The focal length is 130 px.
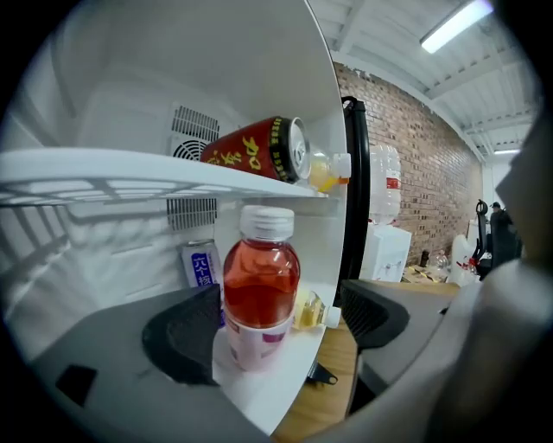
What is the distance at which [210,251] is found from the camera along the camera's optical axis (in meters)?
0.183

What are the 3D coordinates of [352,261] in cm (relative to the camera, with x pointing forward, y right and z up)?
(26.5, 16.9, -10.1)

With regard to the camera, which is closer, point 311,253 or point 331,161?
point 331,161

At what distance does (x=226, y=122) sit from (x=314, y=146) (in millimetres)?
198

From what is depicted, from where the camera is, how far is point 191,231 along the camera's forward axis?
196mm

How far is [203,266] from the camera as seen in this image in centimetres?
17.1

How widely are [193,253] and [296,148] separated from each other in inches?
7.37

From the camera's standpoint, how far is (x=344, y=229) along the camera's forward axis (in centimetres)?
25.3

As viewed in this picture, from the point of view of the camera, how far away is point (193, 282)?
16.3cm

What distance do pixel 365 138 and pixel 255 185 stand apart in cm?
29.7

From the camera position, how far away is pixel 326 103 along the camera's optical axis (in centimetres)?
20.8

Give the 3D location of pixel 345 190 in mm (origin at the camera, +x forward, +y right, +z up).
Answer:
(245, 135, 54)

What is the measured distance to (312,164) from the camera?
162 millimetres

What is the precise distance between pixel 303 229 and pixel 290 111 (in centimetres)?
27.2

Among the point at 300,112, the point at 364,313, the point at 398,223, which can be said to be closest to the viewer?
the point at 364,313

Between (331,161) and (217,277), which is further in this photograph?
(217,277)

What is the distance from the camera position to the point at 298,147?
10.7cm

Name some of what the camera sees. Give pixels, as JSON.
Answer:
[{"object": "red drink bottle", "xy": [261, 294]}, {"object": "wire shelf", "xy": [130, 173]}]
